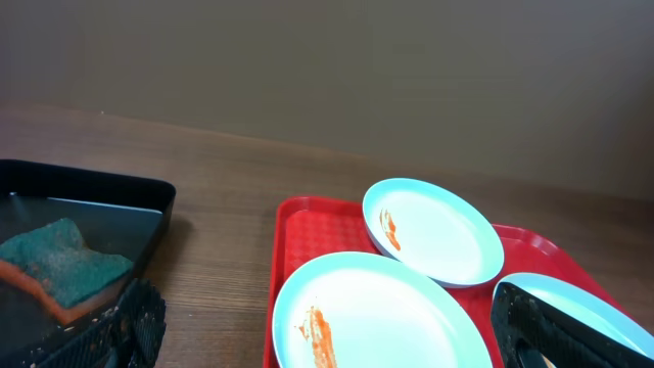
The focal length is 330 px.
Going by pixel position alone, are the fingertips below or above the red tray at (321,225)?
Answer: The fingertips appear below the red tray at (321,225) in the shot.
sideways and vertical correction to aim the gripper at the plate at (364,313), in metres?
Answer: To center the plate at (364,313) on the tool axis, the gripper moves 0.035 m to the right and 0.172 m down.
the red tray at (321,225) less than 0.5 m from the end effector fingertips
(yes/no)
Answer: yes
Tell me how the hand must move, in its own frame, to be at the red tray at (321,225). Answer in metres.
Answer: In the gripper's own frame, the offset from the fingertips to the red tray at (321,225) is 0.008 m to the left, 0.156 m down and 0.280 m forward.
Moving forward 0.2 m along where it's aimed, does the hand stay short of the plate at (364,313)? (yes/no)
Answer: no
